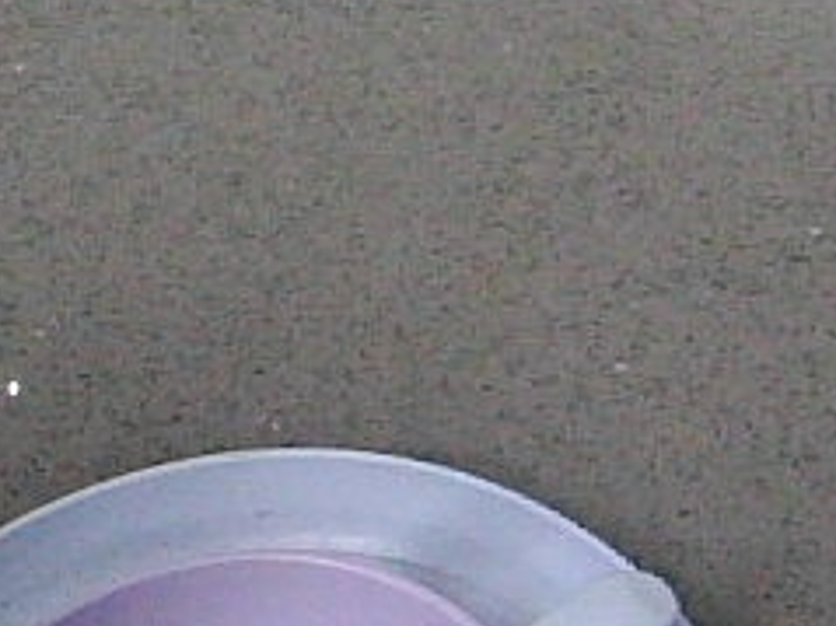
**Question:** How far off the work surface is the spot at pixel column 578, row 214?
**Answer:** approximately 0.0 inches

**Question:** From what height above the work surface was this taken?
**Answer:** approximately 14.3 inches

